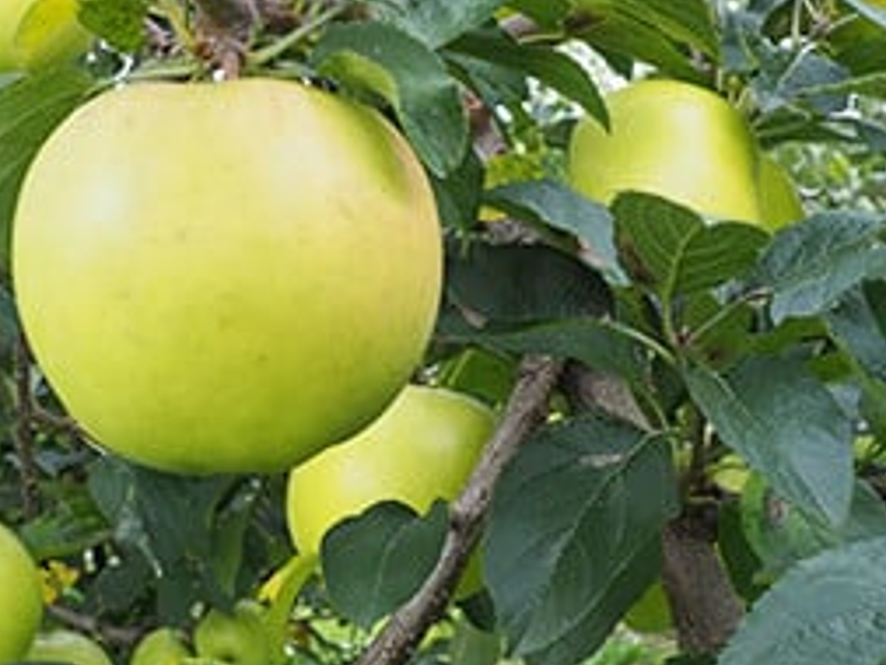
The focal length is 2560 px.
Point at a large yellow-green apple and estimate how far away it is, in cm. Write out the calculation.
Pixel: (225, 271)
Opposite edges: (12, 271), (439, 271)
Size in pixels = 439 - 12 = 427 px
True size ~ 9.7 cm
Distance from the camera = focal length * true size / size in pixels = 2560 * 9.7 / 427 = 58.2 cm
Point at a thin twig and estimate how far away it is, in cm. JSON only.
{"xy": [390, 638], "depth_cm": 79.3}
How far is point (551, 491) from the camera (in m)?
0.722
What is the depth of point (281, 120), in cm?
57.9
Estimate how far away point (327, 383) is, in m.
0.592
